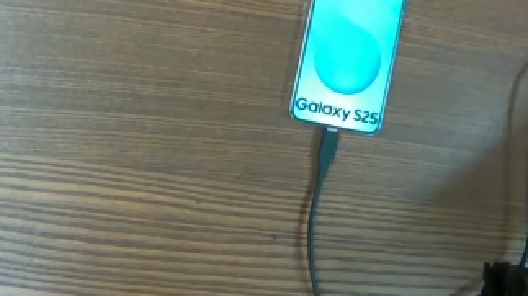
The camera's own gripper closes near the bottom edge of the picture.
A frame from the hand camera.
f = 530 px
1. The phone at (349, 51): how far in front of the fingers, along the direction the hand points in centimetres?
29.7 cm.
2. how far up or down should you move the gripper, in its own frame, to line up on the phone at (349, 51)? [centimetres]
6.7 cm down.
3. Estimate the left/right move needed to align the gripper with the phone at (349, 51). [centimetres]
7.6 cm to the right.
